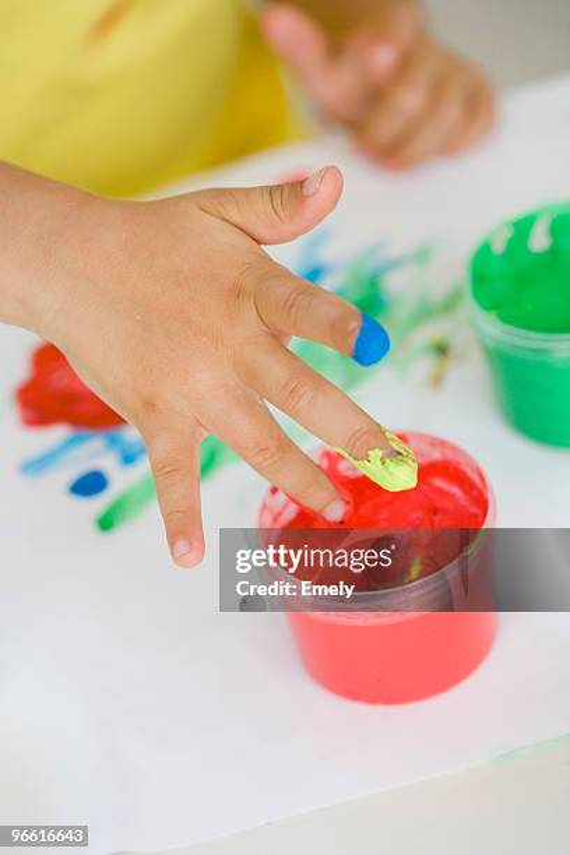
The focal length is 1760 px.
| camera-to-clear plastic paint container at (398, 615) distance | 464 mm |
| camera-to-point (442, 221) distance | 634 mm |
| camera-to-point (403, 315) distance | 602 mm |
